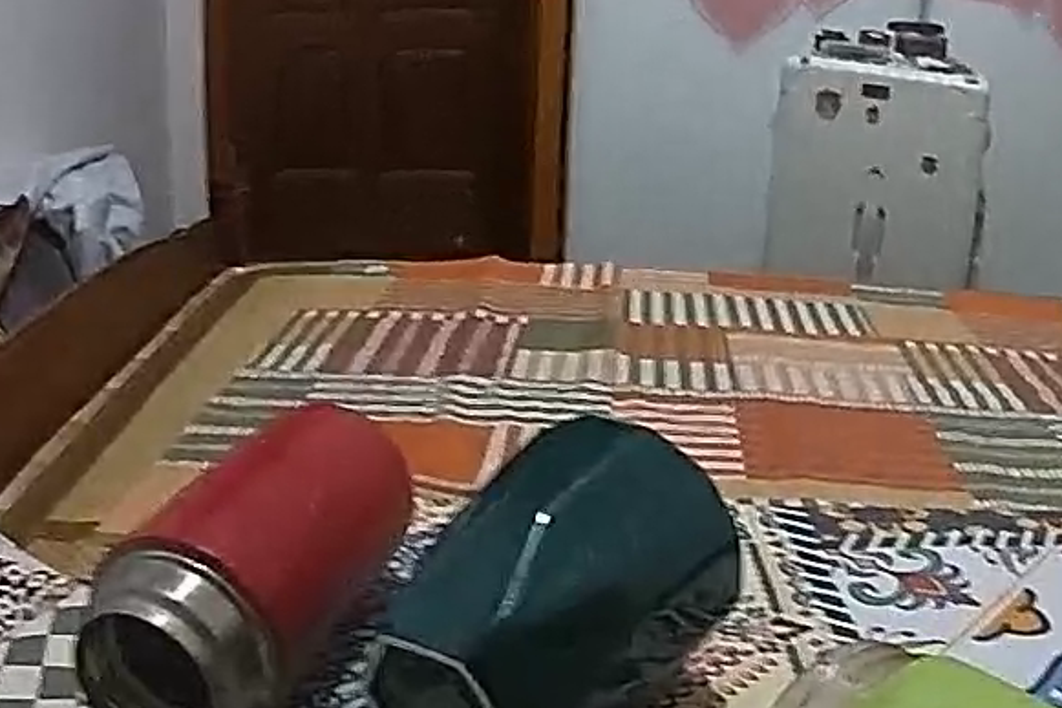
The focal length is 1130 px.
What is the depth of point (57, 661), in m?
0.321
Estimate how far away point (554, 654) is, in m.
0.242
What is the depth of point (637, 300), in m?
1.287
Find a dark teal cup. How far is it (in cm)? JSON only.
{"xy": [589, 564], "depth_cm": 25.2}
